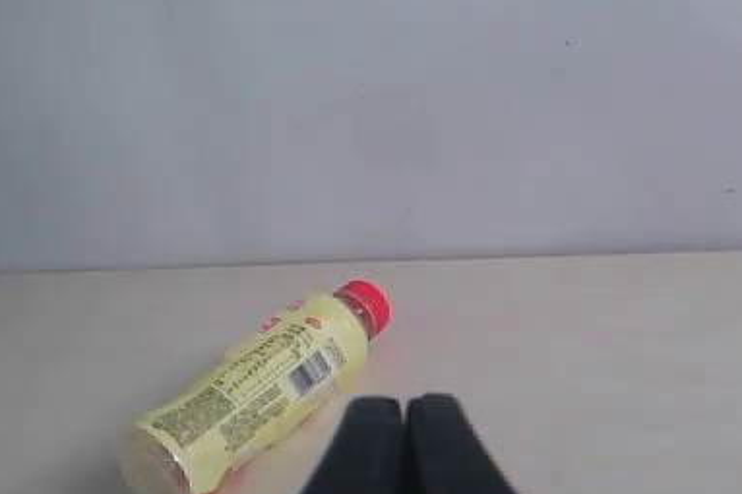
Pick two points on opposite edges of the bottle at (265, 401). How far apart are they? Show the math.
True size ≈ 6.1 cm
Edge pixels: (226, 356), (292, 432)
Apparent size = sqrt((292 - 226)^2 + (432 - 356)^2) = 101 px
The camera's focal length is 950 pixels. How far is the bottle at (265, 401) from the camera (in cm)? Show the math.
Depth = focal length * true size / apparent size = 950 * 6.1 / 101 = 57.4 cm
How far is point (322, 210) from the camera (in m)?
0.765
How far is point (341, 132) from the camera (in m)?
0.726
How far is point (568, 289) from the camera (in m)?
0.669
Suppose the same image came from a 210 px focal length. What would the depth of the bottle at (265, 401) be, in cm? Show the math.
Depth = focal length * true size / apparent size = 210 * 6.1 / 101 = 12.7 cm
